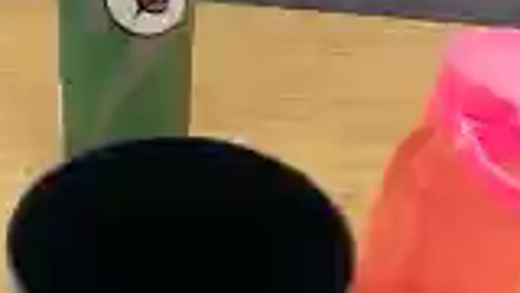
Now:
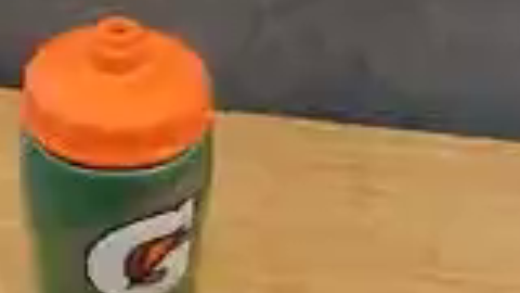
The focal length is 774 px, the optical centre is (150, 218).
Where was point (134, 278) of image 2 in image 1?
[142, 4]
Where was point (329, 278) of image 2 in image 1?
[308, 107]
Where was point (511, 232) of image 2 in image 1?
hidden
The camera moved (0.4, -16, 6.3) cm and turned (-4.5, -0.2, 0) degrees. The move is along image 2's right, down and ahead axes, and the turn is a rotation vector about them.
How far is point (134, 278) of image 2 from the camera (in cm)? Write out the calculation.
Same point in image 1: (142, 4)
Lens distortion: small
Corrected for the turn = (142, 4) rotated by (4.5, 0.2, 0) degrees = (145, -63)
Parallax in y = -63 − 278 = -341 px
Pixels from centre = -63 − 218 = -281 px
Depth = (focal length × move down − pixels from centre × move ahead) / parallax = (774 × (-16) − (-281) × 6.3) / (-341) = (-12384 − (-1770.3)) / (-341) = -10613.7 / (-341) = 31.1 cm
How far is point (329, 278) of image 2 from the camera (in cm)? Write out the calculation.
Same point in image 1: (308, 107)
Lens distortion: small
Corrected for the turn = (308, 107) rotated by (4.5, 0.2, 0) degrees = (313, 44)
Parallax in y = 44 − 278 = -234 px
Pixels from centre = 44 − 218 = -174 px
Depth = (focal length × move down − pixels from centre × move ahead) / parallax = (774 × (-16) − (-174) × 6.3) / (-234) = (-12384 − (-1096.2)) / (-234) = -11287.8 / (-234) = 48.2 cm
